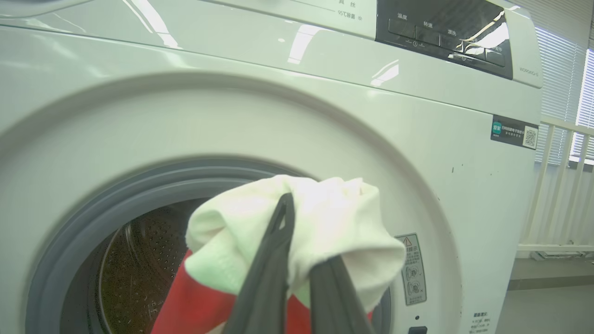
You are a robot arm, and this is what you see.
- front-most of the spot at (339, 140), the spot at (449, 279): the spot at (339, 140)
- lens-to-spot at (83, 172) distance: 0.160 m
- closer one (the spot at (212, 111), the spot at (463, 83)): the spot at (212, 111)
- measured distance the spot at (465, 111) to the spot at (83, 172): 0.317 m
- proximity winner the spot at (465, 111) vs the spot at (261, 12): the spot at (261, 12)
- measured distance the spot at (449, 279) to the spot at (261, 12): 0.299 m
